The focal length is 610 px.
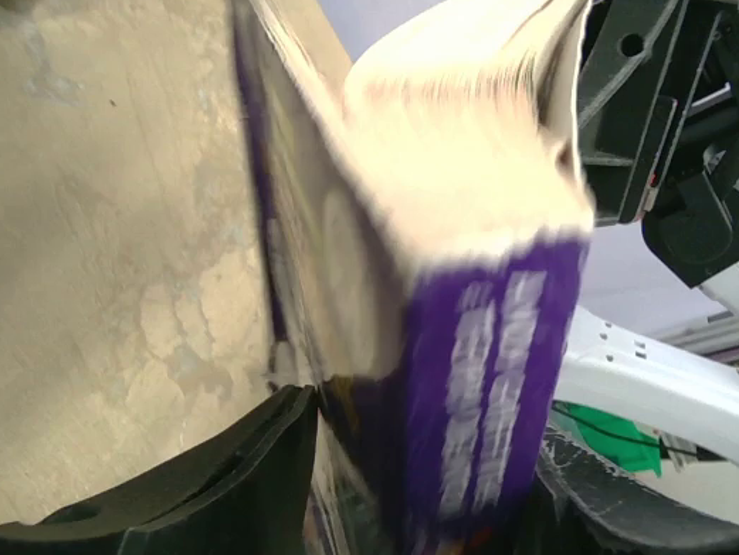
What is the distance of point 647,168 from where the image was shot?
0.22 meters

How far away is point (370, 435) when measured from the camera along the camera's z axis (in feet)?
0.29

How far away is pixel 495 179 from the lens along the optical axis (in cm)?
7.0

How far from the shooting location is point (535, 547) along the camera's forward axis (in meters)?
0.08

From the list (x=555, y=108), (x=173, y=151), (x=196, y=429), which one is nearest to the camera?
(x=555, y=108)

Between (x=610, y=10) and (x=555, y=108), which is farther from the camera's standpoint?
(x=610, y=10)

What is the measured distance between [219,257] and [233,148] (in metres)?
0.09

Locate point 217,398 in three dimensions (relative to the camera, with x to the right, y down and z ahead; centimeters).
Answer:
(-8.9, 7.2, 37.2)

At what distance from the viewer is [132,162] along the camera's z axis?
37.9 cm

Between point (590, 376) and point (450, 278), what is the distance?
0.38 metres

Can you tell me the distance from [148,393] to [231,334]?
2.88 inches

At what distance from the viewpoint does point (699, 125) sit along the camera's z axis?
29.1 cm

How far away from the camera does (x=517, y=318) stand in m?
0.07

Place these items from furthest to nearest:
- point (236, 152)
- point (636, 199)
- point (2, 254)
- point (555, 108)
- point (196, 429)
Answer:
1. point (236, 152)
2. point (196, 429)
3. point (2, 254)
4. point (636, 199)
5. point (555, 108)

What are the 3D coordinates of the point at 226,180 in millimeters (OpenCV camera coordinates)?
(-98, -67, 438)

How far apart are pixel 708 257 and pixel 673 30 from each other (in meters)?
0.15

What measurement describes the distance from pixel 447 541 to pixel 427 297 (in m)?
0.04

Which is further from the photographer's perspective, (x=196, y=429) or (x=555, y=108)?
(x=196, y=429)

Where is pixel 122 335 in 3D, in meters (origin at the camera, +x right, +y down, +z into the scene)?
(-0.129, 0.031, 0.335)

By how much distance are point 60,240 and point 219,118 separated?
0.549 ft

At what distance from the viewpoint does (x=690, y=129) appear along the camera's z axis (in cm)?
29.3

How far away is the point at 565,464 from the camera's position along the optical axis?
3.49 inches

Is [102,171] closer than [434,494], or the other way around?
[434,494]
